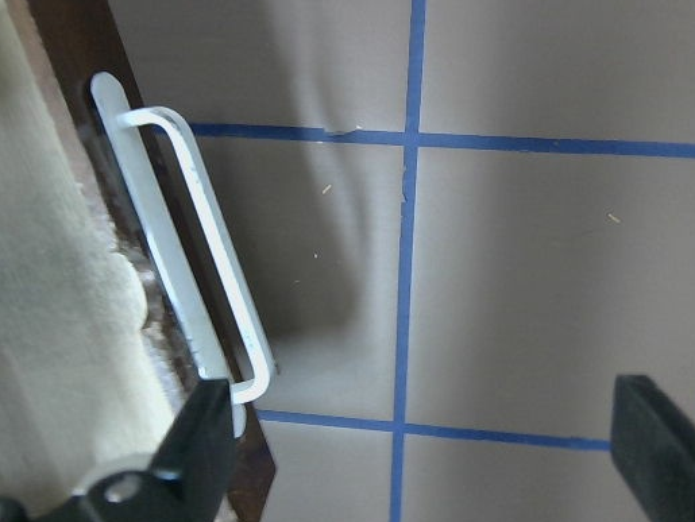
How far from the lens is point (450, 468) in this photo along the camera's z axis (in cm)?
52.4

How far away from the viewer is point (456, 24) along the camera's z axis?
0.41 m

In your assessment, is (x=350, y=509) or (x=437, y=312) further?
(x=350, y=509)

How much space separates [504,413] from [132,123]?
350mm

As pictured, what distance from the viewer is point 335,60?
16.96 inches

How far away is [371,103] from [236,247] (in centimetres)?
15.3

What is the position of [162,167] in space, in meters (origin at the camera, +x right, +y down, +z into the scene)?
(-0.098, -0.050, 0.340)

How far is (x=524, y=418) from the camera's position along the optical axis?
1.632ft

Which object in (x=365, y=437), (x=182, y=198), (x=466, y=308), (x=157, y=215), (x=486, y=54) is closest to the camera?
(x=157, y=215)

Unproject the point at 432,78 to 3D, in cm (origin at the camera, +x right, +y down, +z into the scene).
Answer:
(5.8, -12.4, 42.4)

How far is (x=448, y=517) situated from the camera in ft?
1.77

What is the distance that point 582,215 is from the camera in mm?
437

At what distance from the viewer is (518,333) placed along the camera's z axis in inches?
18.70

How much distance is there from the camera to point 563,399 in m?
0.49

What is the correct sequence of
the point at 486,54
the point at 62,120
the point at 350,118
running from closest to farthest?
the point at 62,120, the point at 486,54, the point at 350,118

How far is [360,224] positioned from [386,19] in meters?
0.14

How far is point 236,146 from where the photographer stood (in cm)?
46.4

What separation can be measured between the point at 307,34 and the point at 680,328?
1.116 feet

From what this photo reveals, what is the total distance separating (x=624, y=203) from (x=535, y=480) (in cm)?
23.9

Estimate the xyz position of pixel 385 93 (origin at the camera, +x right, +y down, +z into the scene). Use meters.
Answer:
(0.026, -0.116, 0.433)

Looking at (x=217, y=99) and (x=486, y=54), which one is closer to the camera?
(x=486, y=54)

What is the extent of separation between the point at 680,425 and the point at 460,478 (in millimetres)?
438

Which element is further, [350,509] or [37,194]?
[350,509]
